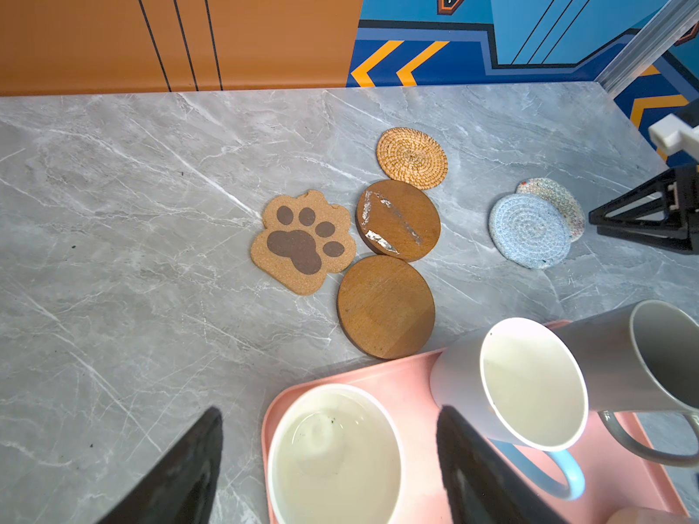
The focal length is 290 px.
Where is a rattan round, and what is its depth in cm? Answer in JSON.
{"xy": [413, 158], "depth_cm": 42.4}
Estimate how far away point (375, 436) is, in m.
0.209
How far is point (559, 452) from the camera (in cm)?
20.4
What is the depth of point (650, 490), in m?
0.293
